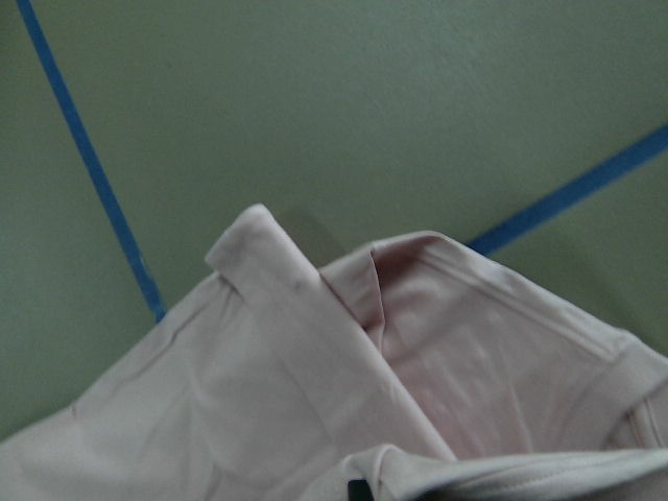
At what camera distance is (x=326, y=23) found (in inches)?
10.38

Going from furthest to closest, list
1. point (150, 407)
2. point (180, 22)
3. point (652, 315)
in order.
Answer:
point (180, 22) → point (150, 407) → point (652, 315)

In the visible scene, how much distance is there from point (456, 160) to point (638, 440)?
0.469 feet

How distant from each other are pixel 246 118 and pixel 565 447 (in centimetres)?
22.6

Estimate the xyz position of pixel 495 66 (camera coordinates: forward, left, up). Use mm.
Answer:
(237, -78, 90)

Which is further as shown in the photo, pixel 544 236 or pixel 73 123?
pixel 73 123

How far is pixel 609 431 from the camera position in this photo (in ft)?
0.665

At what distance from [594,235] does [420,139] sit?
9.1cm

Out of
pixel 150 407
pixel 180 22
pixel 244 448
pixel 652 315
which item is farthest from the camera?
pixel 180 22

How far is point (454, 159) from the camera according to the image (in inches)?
9.09

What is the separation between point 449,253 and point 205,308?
0.133 meters

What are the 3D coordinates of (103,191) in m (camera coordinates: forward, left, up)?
(0.293, 0.141, 0.035)

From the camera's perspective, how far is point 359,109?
25.1cm

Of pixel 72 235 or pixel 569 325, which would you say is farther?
pixel 72 235

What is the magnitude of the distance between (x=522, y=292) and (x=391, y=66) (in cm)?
13.1

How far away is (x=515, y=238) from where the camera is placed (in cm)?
22.3

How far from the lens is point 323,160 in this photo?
10.00 inches

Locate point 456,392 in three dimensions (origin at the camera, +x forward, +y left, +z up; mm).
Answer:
(221, -56, -66)

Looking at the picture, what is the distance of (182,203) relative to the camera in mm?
277

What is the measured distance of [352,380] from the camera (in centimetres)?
22.7

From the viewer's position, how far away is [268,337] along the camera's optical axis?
24.5cm

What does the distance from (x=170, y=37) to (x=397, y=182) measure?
0.558ft
